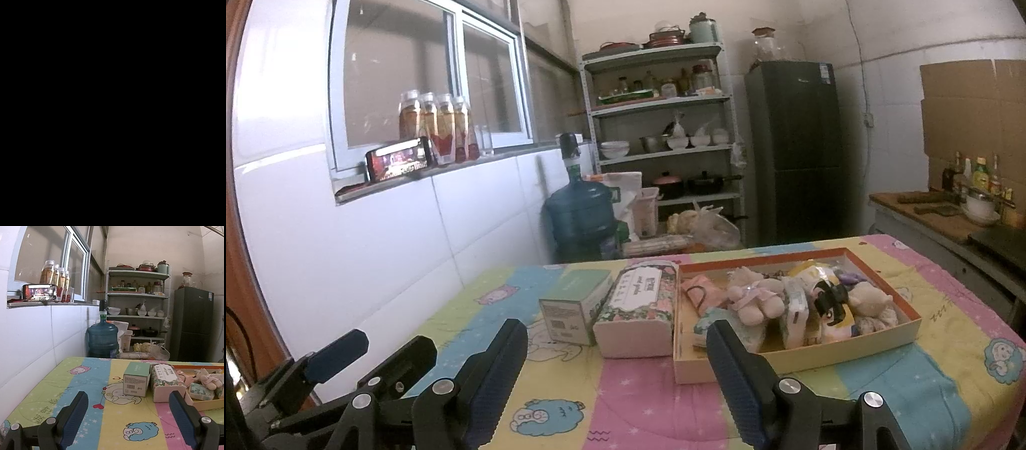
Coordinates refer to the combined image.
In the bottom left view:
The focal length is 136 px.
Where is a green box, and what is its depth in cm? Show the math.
Position in the image: (136, 382)
Edges: (123, 377), (149, 380)
Size in pixels = sqrt((149 - 123)**2 + (380 - 377)**2) = 26 px
True size ~ 6.8 cm
Distance from the camera = focal length * true size / size in pixels = 136 * 6.8 / 26 = 35.6 cm
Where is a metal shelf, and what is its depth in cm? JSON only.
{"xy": [137, 316], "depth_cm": 201.4}
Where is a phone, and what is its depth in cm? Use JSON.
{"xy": [39, 291], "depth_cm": 37.1}
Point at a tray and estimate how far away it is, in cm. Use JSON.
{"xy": [215, 403], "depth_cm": 28.8}
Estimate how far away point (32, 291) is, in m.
0.345
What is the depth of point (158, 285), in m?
2.096
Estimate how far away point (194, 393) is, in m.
0.338
